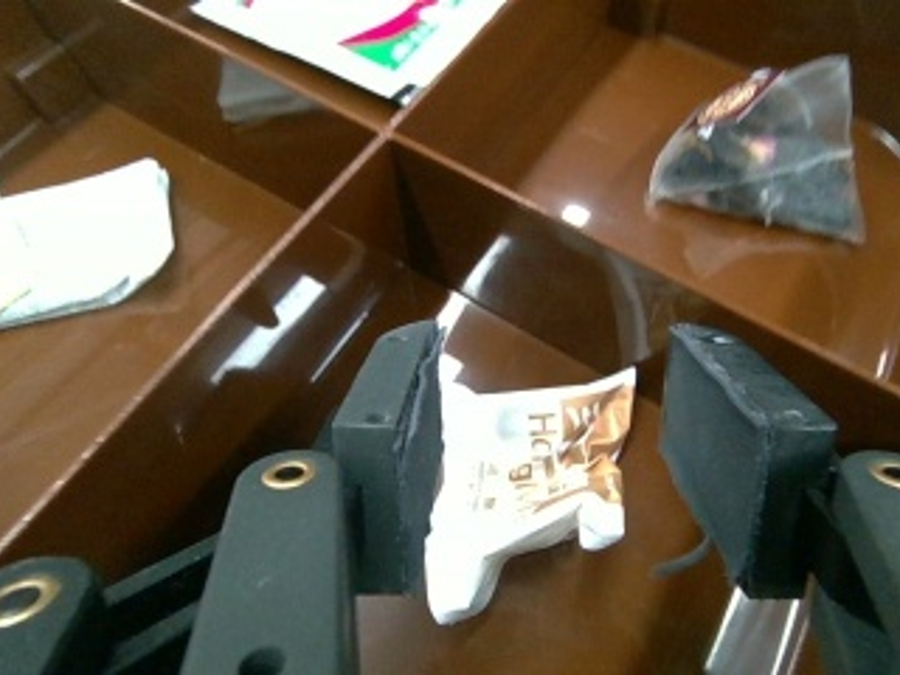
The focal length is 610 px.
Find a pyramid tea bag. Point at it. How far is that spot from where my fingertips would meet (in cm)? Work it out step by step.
Where the fingertips would meet: pixel (552, 378), depth ≈ 11.4 cm
Pyramid tea bag: pixel (755, 161), depth ≈ 16.3 cm
Forward = object depth − fingertip depth = 16.3 − 11.4 = 4.9 cm
Right of the fingertips ≈ 5.8 cm
Down from the fingertips ≈ -5.5 cm
Distance = √(forward² + right² + down²) = √(4.9² + 5.8² + (-5.5)²) = 9.4 cm
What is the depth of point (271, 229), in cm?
16.8
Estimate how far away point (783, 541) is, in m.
0.07
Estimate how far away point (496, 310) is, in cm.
15.7
